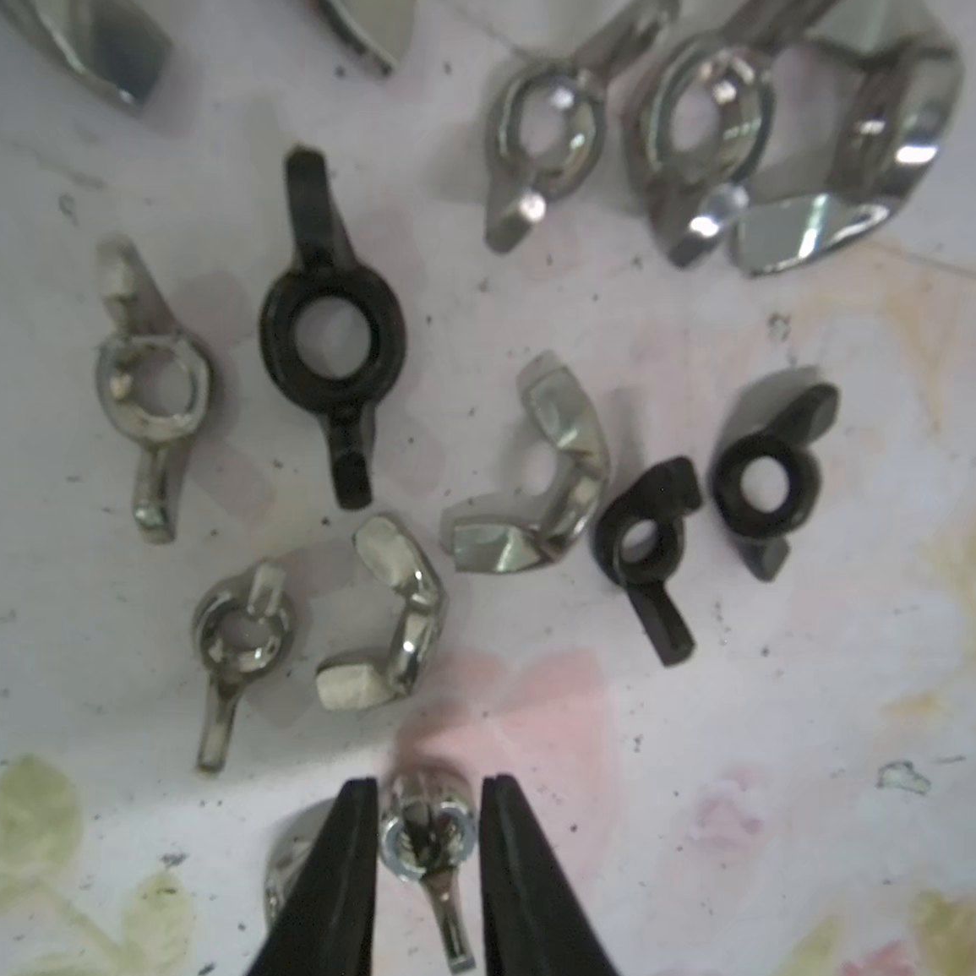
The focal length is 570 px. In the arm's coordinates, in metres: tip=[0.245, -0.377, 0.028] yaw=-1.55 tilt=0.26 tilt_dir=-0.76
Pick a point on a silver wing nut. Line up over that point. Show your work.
Silver wing nut: pixel (424, 844)
Where the gripper would land: (416, 746)
Gap right in the picture ≈ 0.001 m
Gap up in the picture ≈ -0.016 m
Picture right, in the arm's axes = (cos(yaw), sin(yaw)) = (cos(-1.55), sin(-1.55)) = (0.021, -1.000)
Picture up, in the arm's axes = (-sin(yaw), cos(yaw)) = (1.000, 0.021)
Move = gap right · picture right + gap up · picture up = 0.001 · (0.021, -1.000) + (-0.016) · (1.000, 0.021) = (-0.016, -0.001) m
New position = tip + move = (0.245, -0.377) + (-0.016, -0.001) = (0.229, -0.378) m
Length of the move = √((-0.016)² + (-0.001)²) = 0.016 m
Lined up already (within 0.02 m)? 0.016 < 0.02, so yes
